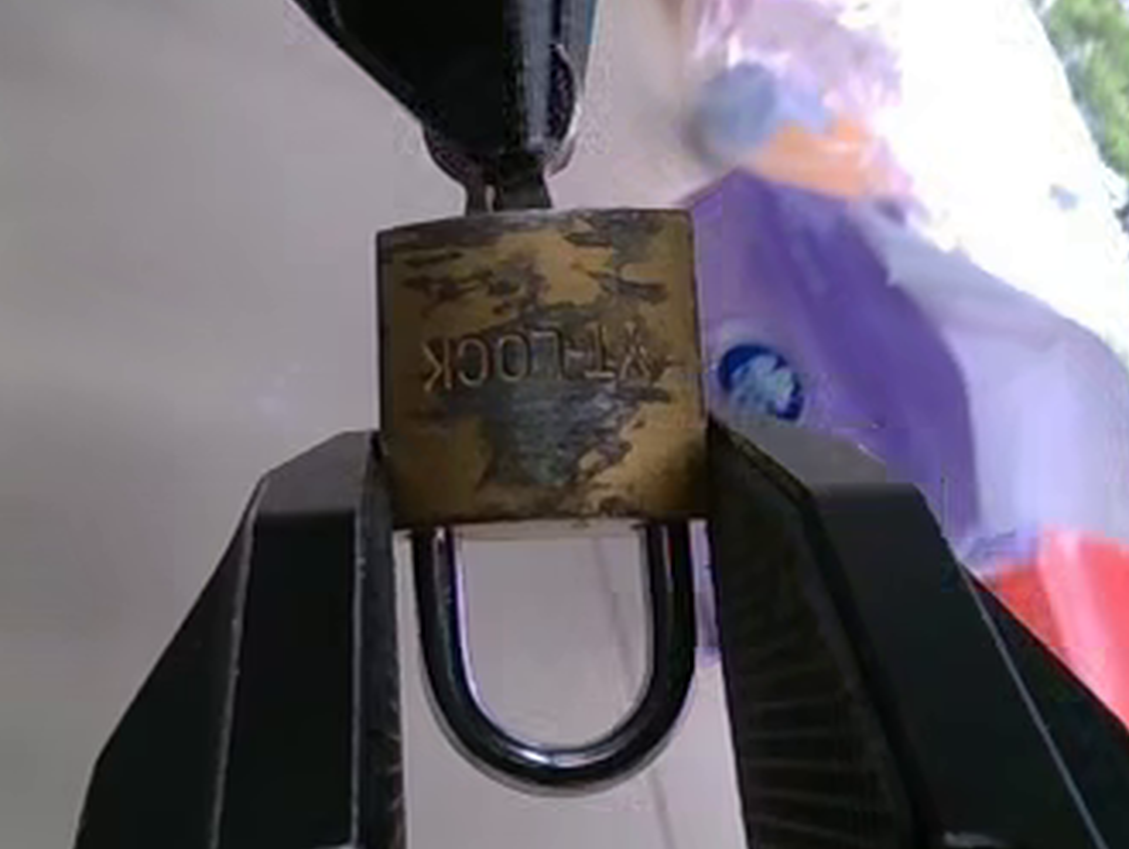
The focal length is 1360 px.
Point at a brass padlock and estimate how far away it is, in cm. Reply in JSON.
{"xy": [542, 385], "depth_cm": 9.8}
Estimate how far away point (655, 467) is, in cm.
9.8
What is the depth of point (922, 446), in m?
0.281
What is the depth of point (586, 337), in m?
0.099
